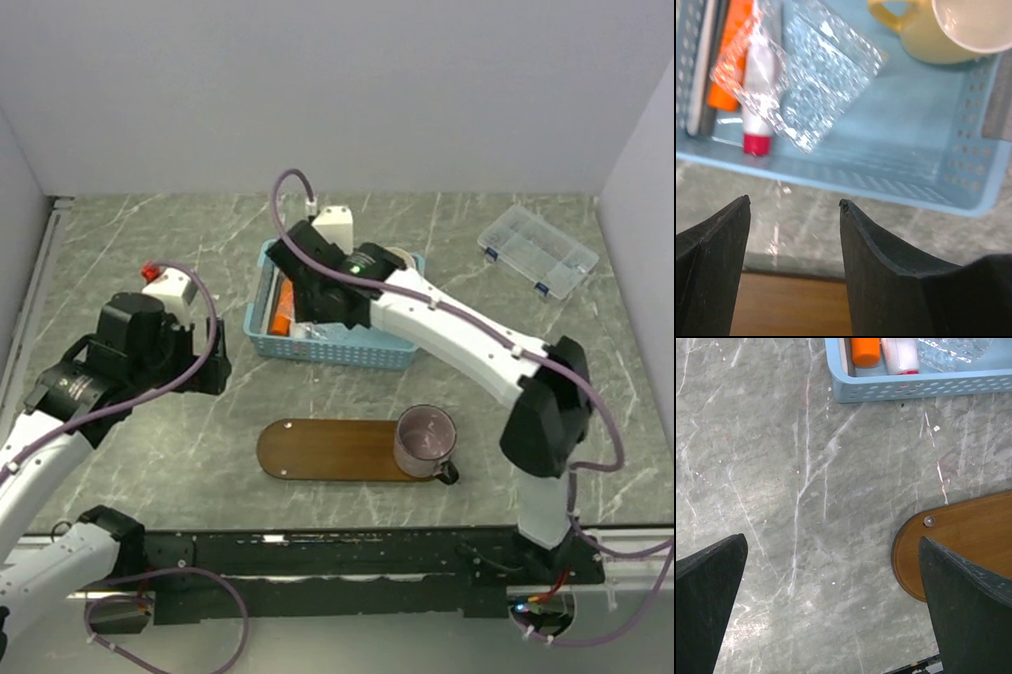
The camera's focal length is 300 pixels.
The along-axis distance from the fingertips to the yellow cup seen at x=964, y=28 works out to 8.0 in.
The scene depth at the red cap seen at x=757, y=145 is 11.5 in.
The remaining forward travel before the fingers are even with the orange toothpaste tube seen at x=734, y=49 is 7.1 in.
The Euclidean distance from the gripper fingertips to the grey toothbrush seen at x=708, y=116 is 7.7 in.
The TCP must translate sideways to align with the whitish toothbrush seen at x=701, y=64, by 3.7 in to the left.
